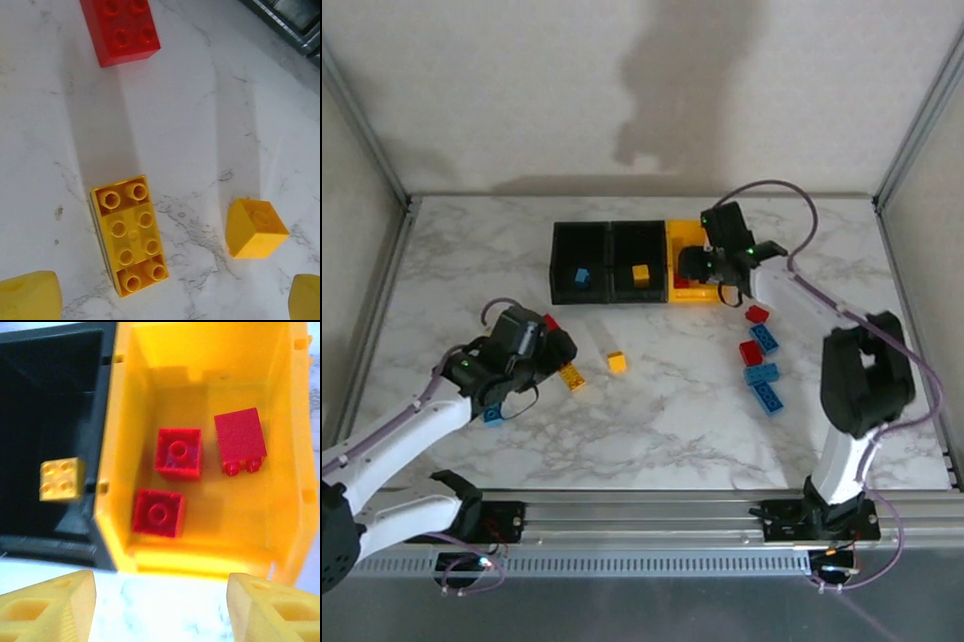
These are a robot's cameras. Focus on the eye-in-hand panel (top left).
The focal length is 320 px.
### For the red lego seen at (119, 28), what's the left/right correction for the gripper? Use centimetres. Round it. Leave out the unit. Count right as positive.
-3

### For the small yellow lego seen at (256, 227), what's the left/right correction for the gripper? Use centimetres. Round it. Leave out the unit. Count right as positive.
5

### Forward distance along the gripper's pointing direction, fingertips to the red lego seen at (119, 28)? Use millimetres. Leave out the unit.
117

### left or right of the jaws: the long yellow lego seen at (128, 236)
left

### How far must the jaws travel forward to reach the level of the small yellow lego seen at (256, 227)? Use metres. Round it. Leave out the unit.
0.10

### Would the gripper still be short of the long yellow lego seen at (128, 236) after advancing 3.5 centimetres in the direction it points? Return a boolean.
true

